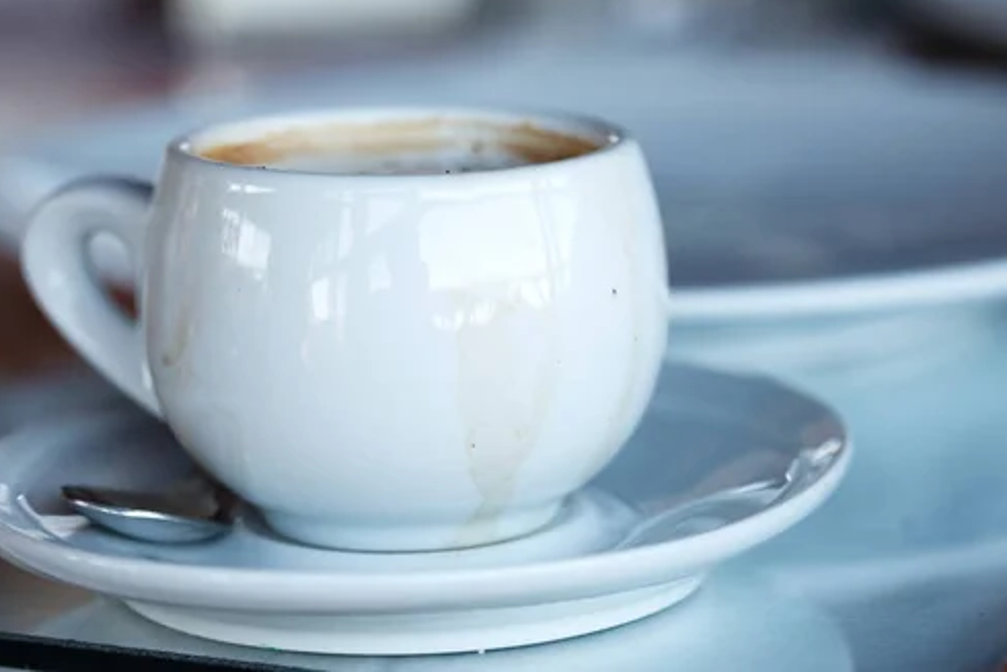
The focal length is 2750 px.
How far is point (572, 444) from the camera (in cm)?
39.2
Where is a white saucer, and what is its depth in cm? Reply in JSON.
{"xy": [430, 588], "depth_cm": 35.3}
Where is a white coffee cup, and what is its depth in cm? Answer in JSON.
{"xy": [381, 313], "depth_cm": 38.1}
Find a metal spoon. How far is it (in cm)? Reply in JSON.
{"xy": [157, 512], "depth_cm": 39.8}
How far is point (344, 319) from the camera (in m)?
0.381
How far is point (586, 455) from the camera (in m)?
0.395
